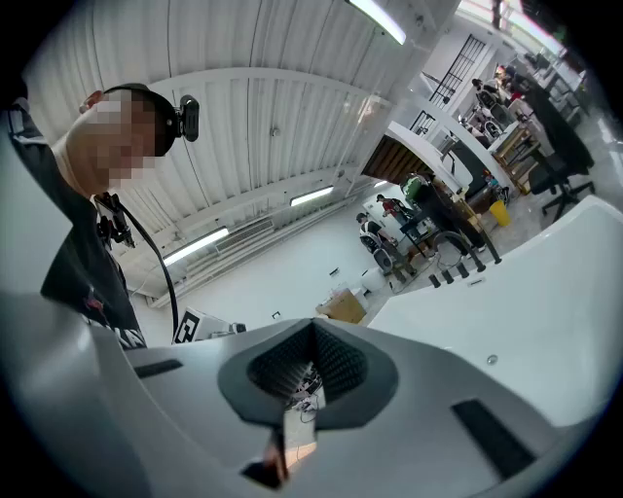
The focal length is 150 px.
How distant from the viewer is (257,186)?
219.4 cm

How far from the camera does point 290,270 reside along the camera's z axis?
3.503 m

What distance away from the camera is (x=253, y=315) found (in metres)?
2.894

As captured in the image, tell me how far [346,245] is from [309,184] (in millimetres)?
1997

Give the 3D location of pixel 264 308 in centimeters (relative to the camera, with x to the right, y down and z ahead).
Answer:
(-103.1, 136.0, 300.5)

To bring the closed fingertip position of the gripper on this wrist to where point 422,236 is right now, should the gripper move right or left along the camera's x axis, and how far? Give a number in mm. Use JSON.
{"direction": "right", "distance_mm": 2354}

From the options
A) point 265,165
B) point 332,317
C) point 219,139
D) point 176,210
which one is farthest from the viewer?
point 332,317

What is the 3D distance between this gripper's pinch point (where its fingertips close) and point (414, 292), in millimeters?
1146

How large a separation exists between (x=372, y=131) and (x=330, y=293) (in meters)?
3.607

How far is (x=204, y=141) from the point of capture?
1.139 m

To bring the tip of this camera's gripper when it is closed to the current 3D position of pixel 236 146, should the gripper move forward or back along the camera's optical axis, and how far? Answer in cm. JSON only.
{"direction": "forward", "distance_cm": 133.4}

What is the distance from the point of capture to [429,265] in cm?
215.2

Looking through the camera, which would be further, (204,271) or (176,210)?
(204,271)

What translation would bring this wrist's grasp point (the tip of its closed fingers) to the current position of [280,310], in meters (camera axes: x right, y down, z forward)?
(-0.664, 1.360, 2.955)

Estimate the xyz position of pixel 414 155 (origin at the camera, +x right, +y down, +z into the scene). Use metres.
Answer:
(2.768, -2.478, 3.067)

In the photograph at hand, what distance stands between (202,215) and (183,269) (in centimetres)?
161.0

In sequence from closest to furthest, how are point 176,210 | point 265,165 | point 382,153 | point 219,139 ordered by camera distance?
point 219,139
point 176,210
point 265,165
point 382,153

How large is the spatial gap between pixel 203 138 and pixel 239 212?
1422mm

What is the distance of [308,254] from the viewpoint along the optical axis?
3778mm

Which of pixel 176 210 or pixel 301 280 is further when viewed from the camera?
pixel 301 280

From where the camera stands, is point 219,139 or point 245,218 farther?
point 245,218

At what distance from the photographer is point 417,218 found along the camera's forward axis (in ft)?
7.917

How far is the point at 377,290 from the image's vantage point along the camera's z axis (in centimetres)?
336.9

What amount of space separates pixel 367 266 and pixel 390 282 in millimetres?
983

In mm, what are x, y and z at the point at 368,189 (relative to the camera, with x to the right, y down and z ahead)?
(1975, -2004, 4660)

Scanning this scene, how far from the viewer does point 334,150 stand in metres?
2.593

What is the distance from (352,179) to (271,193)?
2382mm
